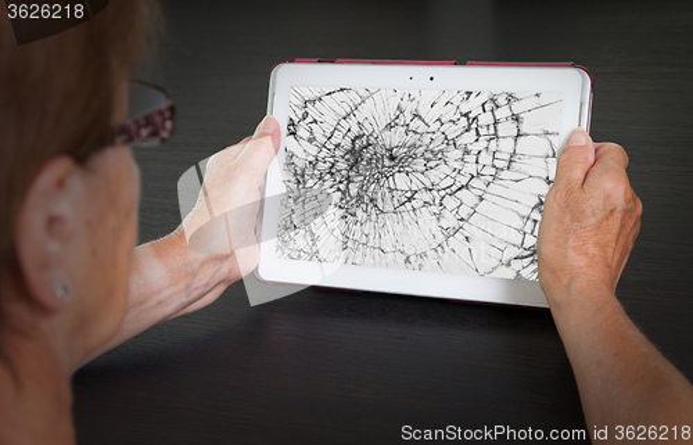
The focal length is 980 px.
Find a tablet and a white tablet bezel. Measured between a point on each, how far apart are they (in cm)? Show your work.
Tablet: at (416, 176), depth ≈ 84.6 cm
White tablet bezel: at (424, 82), depth ≈ 86.2 cm
Difference in the image plane ≈ 8.4 cm
Depth difference = 86.2 − 84.6 = 1.6 cm
Straight-line distance = √(difference in the image plane² + depth difference²) = √(8.4² + 1.6²) = 8.6 cm
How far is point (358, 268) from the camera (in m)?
0.84
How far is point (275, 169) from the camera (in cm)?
89.1
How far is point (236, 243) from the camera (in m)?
0.91
